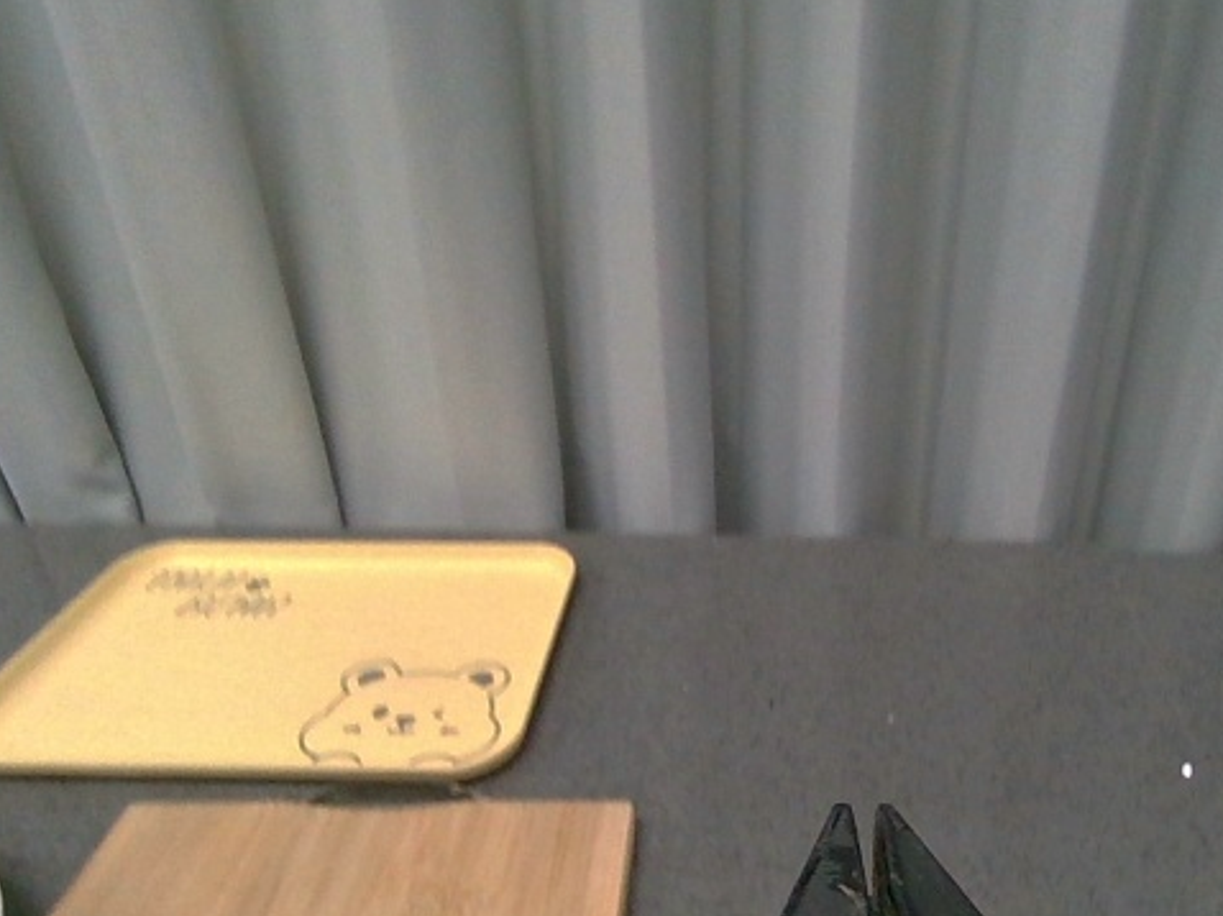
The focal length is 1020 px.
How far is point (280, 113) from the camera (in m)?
0.609
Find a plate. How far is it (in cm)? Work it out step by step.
Position in the image: (213, 658)
Edge pixels: (17, 656), (547, 664)
Size in pixels = √((547 − 17)² + (664 − 656)²) = 530 px
True size ≈ 31.1 cm
Depth = focal length × true size ÷ size in pixels = 1020 × 31.1 ÷ 530 = 59.9 cm
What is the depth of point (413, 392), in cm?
68.4
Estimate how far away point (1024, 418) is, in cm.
69.3
